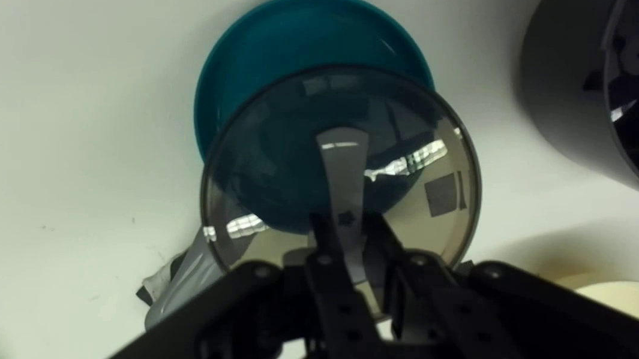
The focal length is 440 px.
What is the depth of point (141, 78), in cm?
23.9
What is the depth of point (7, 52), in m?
0.25
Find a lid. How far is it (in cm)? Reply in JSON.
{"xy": [345, 144], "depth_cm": 16.8}
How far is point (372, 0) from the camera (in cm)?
21.1
